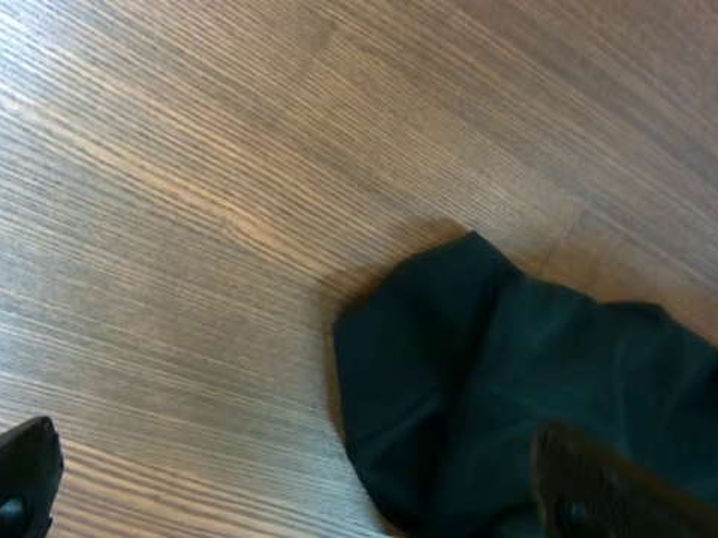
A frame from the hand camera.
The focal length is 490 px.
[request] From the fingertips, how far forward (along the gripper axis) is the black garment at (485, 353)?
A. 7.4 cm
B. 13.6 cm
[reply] B.
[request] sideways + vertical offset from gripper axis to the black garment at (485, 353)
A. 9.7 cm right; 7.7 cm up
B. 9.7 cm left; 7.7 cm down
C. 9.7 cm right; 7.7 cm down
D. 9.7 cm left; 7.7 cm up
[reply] C.
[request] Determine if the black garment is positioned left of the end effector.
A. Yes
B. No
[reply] B.
